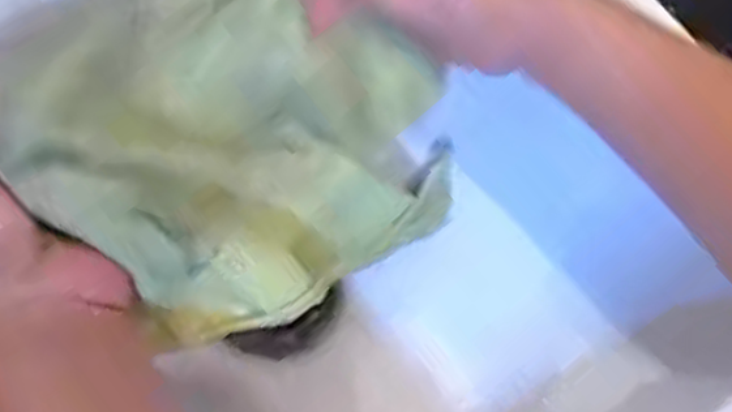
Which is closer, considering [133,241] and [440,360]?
[133,241]

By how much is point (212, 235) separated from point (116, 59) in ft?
0.26

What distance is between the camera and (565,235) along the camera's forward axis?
1.506 feet

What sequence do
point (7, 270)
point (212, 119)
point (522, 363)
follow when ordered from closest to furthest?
point (7, 270)
point (212, 119)
point (522, 363)

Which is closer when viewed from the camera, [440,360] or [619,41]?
[619,41]

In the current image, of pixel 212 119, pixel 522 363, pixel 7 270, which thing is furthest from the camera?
pixel 522 363

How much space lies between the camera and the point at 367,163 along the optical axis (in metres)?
0.45

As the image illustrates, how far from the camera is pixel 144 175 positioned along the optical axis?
0.38 m

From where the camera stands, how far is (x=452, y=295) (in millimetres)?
466

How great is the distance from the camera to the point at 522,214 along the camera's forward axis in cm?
47.0

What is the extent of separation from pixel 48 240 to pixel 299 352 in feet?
0.45

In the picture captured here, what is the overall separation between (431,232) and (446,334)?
0.166 ft

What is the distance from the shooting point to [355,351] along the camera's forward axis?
1.509 feet

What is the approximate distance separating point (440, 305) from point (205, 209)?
131 mm

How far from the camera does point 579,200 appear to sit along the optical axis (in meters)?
0.46

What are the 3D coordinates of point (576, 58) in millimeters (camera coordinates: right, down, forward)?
(81, -57, 366)

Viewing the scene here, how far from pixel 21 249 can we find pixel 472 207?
0.21m

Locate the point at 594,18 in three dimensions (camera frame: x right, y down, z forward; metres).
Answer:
(0.087, -0.071, 0.361)

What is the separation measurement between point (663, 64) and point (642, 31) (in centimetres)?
1.5

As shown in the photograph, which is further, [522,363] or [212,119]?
[522,363]

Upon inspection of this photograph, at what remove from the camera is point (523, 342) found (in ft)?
1.48

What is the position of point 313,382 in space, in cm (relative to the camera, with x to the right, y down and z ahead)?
(-2.3, 8.0, 45.3)

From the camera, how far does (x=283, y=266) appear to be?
417mm
